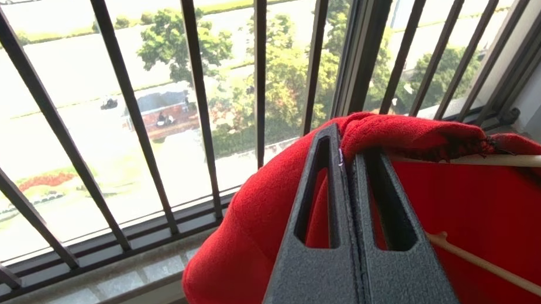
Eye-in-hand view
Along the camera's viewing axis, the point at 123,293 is 108.1 cm out.
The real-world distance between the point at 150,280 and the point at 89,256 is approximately 17.4 cm.
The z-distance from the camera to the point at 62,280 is 105.8 cm.
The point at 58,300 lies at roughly 106.4 cm from the camera.
